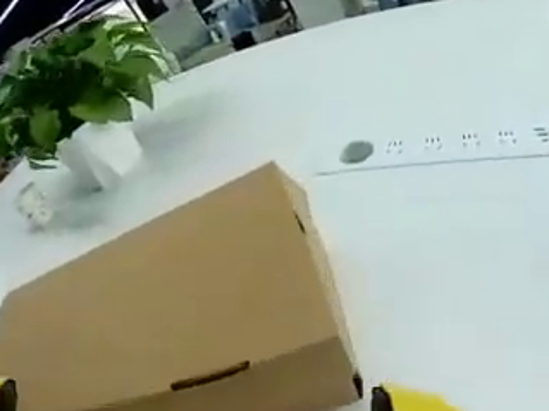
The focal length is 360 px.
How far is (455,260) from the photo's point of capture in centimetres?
24.6

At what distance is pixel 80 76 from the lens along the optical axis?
1.635 feet

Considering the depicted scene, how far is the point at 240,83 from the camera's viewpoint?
75.1 cm

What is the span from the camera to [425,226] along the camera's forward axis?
0.281 meters

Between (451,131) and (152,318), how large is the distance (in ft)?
1.124

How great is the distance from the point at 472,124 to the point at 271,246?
29.0 centimetres

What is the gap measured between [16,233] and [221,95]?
0.574m

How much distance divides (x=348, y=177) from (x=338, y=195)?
0.086 ft

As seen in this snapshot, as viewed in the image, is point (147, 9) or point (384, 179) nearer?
point (384, 179)

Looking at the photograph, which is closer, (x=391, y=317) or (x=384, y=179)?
(x=391, y=317)

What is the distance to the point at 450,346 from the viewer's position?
0.201 m

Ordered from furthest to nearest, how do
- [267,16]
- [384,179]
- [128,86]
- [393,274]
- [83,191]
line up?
[267,16] > [83,191] > [128,86] > [384,179] > [393,274]

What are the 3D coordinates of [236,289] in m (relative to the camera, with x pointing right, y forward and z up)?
(-0.019, 0.183, -0.044)

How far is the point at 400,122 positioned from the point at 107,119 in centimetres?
42.2

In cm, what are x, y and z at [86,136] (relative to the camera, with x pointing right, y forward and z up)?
(-31.3, 54.8, 12.1)

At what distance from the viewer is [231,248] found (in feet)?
0.692

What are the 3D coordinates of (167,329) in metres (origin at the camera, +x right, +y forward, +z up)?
(-0.055, 0.179, -0.067)

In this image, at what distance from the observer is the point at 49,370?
0.183m

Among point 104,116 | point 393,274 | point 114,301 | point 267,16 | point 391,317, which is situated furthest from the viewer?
point 267,16

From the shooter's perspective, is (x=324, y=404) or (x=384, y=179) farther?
(x=384, y=179)

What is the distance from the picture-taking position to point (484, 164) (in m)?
0.301

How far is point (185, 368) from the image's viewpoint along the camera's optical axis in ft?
0.510

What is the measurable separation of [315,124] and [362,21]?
18.47 inches
